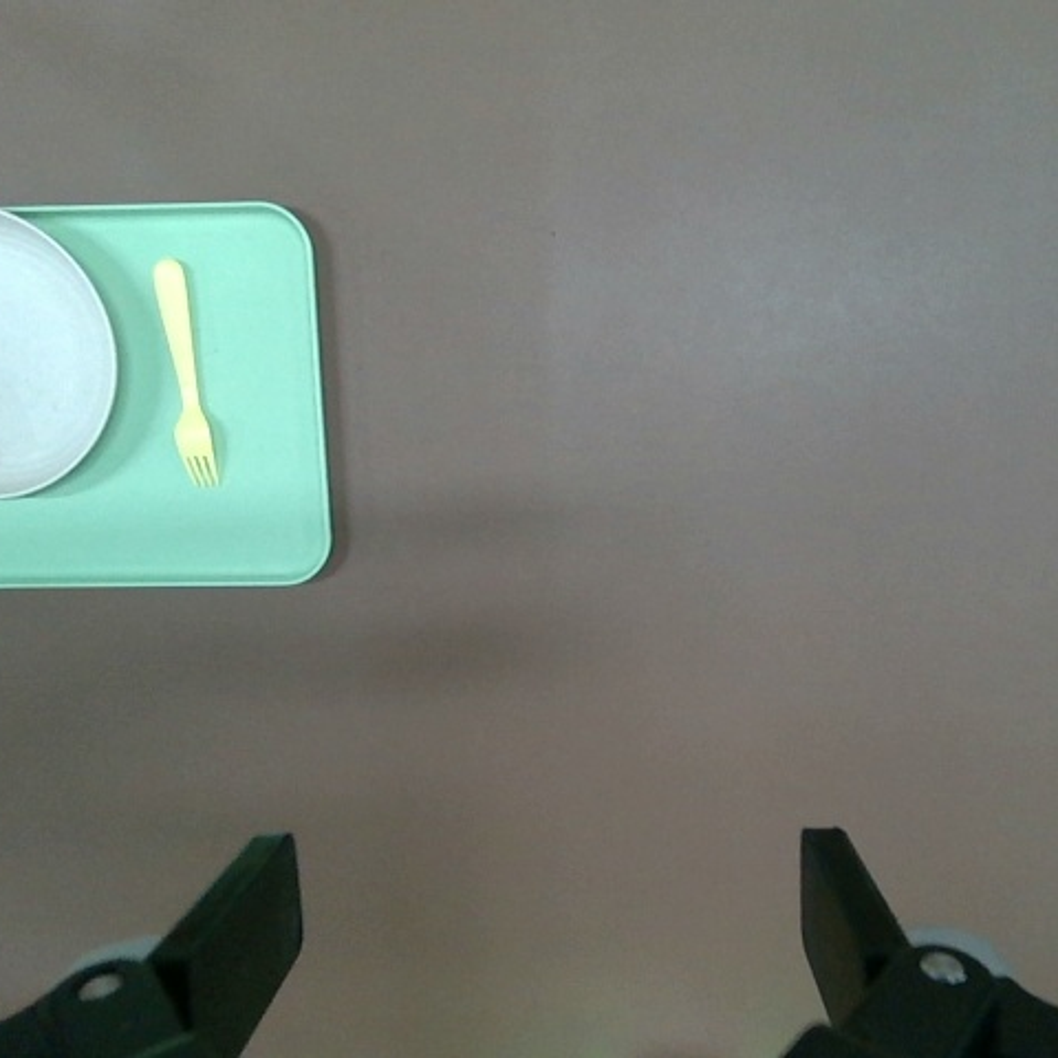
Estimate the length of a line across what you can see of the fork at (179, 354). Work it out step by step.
Actual size ~ 15.7 cm
Edges: (163, 259), (201, 485)
Apparent size = sqrt((201 - 163)**2 + (485 - 259)**2) = 229 px
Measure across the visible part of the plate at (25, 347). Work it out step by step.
Actual size ~ 19.5 cm
Edges: (6, 212), (6, 497)
Apparent size = 497 - 212 = 285 px
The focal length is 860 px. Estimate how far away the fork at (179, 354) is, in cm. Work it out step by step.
Distance from the camera = focal length * actual size / apparent size = 860 * 15.7 / 229 = 59.0 cm
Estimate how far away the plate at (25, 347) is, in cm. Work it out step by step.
Distance from the camera = focal length * actual size / apparent size = 860 * 19.5 / 285 = 58.8 cm
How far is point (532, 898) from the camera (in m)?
0.661
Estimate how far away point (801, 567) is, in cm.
61.3
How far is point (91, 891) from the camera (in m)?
0.669
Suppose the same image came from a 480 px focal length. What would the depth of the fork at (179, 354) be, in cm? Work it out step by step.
Distance from the camera = focal length * actual size / apparent size = 480 * 15.7 / 229 = 32.9 cm
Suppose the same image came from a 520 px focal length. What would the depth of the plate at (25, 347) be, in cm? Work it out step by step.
Distance from the camera = focal length * actual size / apparent size = 520 * 19.5 / 285 = 35.6 cm
